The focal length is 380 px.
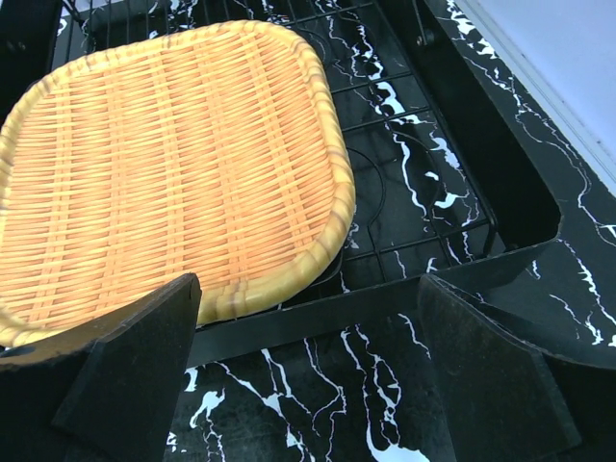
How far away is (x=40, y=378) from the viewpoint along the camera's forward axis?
62mm

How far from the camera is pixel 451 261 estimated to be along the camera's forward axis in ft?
0.729

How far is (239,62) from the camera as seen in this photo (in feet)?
0.780

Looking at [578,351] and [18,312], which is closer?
[578,351]

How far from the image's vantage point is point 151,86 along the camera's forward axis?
24.1 cm

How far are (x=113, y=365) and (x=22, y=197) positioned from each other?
176 mm

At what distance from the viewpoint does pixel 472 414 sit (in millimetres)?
100

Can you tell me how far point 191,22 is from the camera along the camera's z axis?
364mm

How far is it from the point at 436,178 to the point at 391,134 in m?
0.048

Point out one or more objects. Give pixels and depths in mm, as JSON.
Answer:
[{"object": "wicker tray", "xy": [164, 154], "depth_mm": 222}]

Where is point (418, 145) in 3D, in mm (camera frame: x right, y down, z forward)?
(75, -63, 264)

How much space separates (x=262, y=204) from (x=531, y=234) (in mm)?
130

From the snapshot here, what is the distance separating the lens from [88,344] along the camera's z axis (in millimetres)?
81

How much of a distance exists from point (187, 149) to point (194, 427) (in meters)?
0.154

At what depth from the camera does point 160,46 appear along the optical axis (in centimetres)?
24.6

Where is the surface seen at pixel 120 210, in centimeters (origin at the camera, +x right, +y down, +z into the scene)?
(-10.5, -1.4, 20.6)

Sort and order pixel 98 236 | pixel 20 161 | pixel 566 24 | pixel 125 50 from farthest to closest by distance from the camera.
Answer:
1. pixel 566 24
2. pixel 125 50
3. pixel 20 161
4. pixel 98 236

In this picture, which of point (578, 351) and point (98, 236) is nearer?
point (578, 351)
